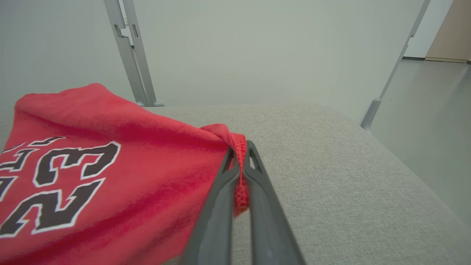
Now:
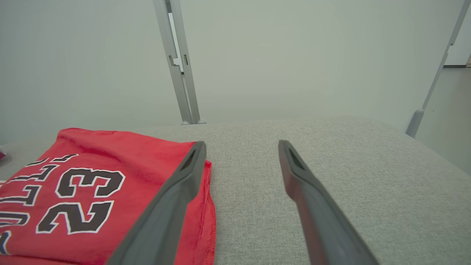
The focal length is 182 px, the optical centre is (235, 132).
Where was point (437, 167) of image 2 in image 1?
[379, 160]
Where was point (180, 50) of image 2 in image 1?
[127, 18]
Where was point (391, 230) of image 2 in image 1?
[321, 232]
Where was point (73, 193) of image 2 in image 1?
moved
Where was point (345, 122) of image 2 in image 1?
[300, 110]
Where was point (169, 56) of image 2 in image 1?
[115, 25]
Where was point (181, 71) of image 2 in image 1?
[131, 44]
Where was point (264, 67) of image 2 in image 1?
[226, 46]
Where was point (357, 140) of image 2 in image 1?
[306, 130]
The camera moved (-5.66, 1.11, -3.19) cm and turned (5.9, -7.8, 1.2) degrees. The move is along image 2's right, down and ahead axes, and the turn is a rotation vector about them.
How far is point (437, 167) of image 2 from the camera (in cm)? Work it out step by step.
In image 1: (379, 160)
Lens distortion: too large to triangulate
Depth ≈ 27.1 cm
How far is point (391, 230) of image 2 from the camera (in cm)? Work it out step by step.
In image 1: (321, 232)
Lens distortion: too large to triangulate
Depth ≈ 19.0 cm
